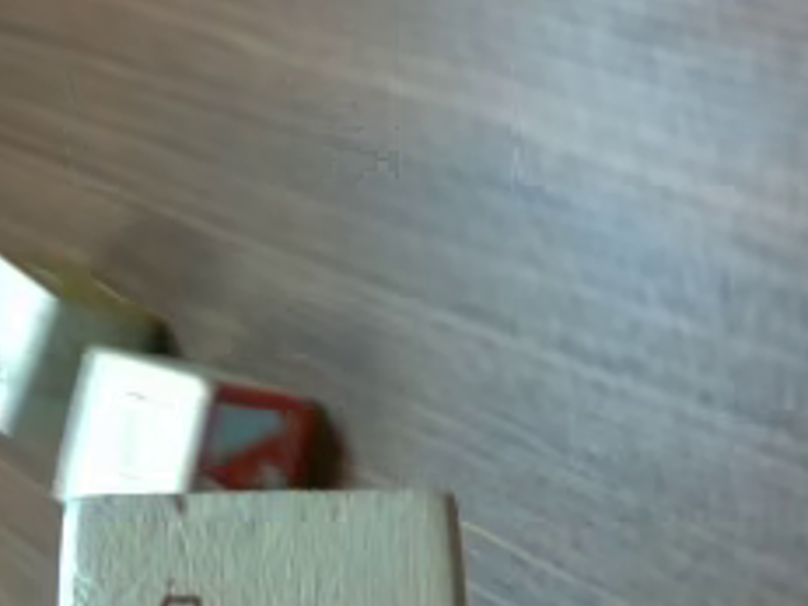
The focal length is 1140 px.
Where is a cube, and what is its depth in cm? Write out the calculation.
Pixel: (183, 432)
Opposite edges: (68, 423), (320, 423)
Size in the image = 320 - 68 = 252 px
Actual size: about 4.6 cm
Distance from the camera = focal length * actual size / size in the image = 1140 * 4.6 / 252 = 20.8 cm
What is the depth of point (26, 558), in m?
0.260
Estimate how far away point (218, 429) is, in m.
0.192
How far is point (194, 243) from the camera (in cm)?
23.7
